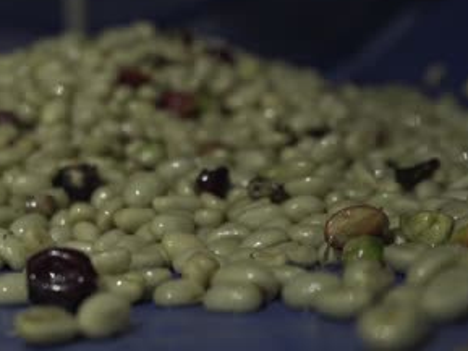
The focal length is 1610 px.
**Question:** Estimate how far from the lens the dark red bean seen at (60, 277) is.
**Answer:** about 29.6 cm

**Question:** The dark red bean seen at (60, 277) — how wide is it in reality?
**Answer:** about 1.3 cm

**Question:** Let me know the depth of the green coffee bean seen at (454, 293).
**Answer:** about 27.2 cm

